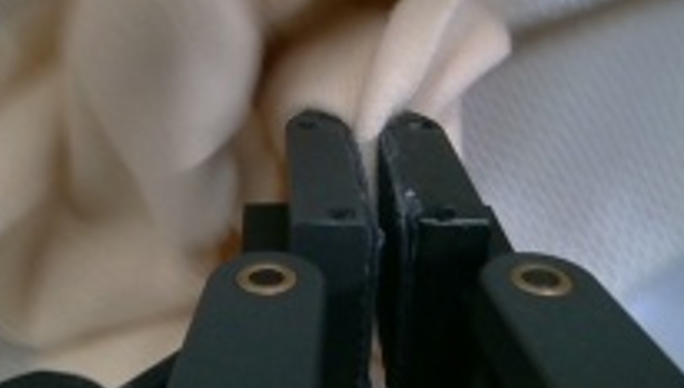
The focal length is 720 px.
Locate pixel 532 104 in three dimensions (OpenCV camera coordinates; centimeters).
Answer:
(4.0, -1.9, 15.6)

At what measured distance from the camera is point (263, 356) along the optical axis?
0.065 metres

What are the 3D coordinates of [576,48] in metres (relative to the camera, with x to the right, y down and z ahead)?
(0.049, -0.031, 0.153)

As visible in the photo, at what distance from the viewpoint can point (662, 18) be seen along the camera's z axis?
0.154m

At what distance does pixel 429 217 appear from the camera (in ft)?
0.272

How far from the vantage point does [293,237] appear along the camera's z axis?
0.272 feet

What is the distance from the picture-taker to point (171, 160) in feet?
0.373

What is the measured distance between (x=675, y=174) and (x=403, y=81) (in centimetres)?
8.0

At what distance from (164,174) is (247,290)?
46 mm

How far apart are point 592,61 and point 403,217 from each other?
0.292 feet

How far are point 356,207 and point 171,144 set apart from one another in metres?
0.041

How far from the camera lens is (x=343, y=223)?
0.084 meters

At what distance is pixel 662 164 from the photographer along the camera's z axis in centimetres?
16.3

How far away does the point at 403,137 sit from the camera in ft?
0.332

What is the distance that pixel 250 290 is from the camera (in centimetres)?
7.4

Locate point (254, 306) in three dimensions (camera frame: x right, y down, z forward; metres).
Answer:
(-0.009, 0.011, 0.071)
